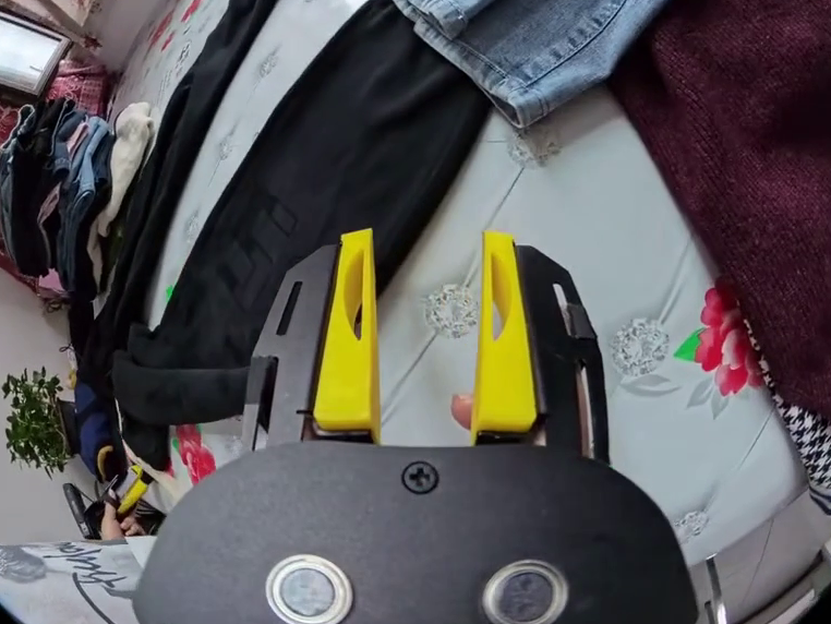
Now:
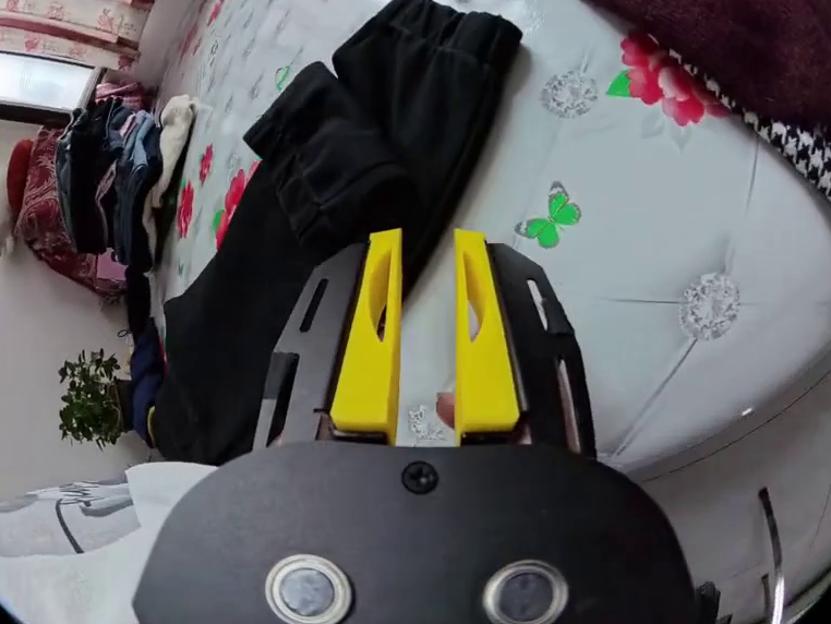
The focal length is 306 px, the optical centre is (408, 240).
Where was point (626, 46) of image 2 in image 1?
[709, 299]
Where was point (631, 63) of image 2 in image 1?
[707, 321]
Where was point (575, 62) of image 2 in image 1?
[655, 308]
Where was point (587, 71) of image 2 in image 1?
[664, 322]
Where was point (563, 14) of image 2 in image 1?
[659, 232]
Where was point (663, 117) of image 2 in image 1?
[712, 386]
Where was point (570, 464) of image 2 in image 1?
on the gripper
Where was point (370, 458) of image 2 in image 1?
on the gripper
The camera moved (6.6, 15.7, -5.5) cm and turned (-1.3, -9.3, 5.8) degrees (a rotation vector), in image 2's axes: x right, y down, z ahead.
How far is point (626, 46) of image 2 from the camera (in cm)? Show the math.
Match in image 1: (709, 299)
Lens distortion: too large to triangulate
Depth by eye ~ 16.5 cm
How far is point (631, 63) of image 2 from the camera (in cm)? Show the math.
Match in image 1: (707, 321)
Lens distortion: too large to triangulate
Depth by eye ~ 16.4 cm
